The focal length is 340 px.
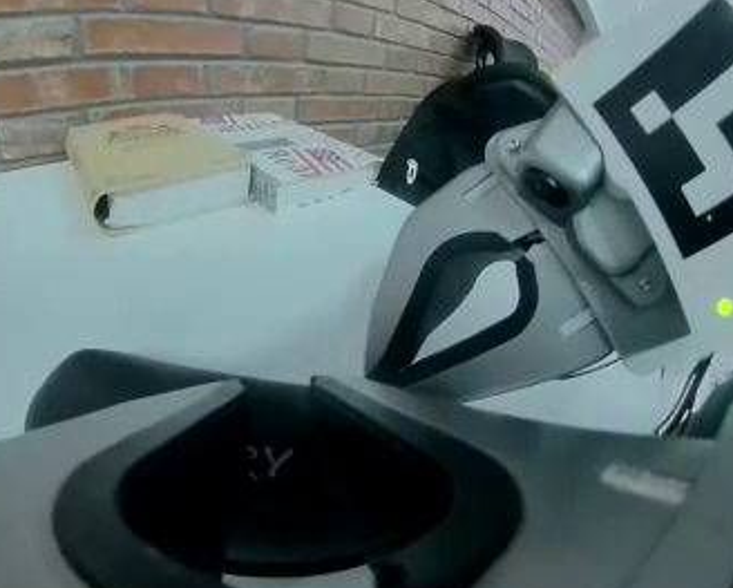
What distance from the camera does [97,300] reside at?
18.0 cm

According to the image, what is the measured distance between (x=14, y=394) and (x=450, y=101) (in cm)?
59.5

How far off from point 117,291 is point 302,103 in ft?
1.625

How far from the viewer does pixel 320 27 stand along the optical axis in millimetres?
469

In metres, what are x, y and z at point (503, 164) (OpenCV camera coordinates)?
(0.054, -0.047, 0.125)

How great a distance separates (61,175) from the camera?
0.266m

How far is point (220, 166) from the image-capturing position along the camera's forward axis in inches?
10.78

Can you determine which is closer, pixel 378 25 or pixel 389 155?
pixel 389 155

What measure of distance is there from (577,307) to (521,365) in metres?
0.030

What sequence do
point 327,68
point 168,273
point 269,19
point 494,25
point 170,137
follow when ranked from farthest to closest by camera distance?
point 494,25 > point 327,68 > point 269,19 > point 170,137 > point 168,273

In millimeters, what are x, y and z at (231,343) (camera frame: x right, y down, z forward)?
(-81, 33, 197)

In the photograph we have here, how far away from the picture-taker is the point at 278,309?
0.229 metres

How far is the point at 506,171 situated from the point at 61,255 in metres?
0.297

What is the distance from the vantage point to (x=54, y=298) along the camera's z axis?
16.7cm

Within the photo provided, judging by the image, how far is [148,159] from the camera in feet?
0.825

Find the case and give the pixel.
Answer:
(94,383)

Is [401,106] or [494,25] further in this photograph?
[494,25]

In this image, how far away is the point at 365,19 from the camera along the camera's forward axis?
0.527m
